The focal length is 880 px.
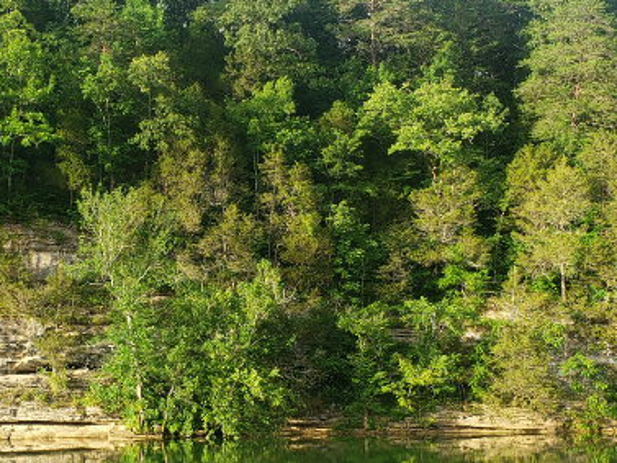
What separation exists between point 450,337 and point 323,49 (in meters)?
21.8

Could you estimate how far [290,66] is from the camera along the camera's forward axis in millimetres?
44302

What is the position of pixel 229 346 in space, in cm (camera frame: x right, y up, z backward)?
(-281, -407, -3092)

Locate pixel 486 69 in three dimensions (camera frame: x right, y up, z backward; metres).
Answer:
(10.26, 9.39, -52.19)

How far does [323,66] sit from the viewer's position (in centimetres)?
4865

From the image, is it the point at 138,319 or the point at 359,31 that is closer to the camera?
the point at 138,319

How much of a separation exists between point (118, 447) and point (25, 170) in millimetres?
14873

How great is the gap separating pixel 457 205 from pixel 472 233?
1392 millimetres

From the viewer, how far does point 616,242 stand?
36.7 m

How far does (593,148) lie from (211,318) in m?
19.6

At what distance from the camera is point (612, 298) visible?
3682 cm

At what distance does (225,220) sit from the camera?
3566cm

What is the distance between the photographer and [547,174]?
3951cm

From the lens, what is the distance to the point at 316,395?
1387 inches

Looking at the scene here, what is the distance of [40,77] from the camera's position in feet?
124

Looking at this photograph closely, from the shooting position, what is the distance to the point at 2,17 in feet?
134

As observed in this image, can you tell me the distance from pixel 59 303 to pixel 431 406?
1498 centimetres

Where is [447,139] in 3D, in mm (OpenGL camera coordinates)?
(6284, 4171, -40802)

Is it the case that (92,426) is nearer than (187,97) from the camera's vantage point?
Yes

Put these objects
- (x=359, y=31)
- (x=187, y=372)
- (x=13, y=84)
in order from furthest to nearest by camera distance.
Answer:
(x=359, y=31) → (x=13, y=84) → (x=187, y=372)

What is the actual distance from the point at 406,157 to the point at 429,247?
6.22 metres

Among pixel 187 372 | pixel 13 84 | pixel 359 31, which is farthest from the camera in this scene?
pixel 359 31

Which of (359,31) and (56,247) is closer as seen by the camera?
(56,247)
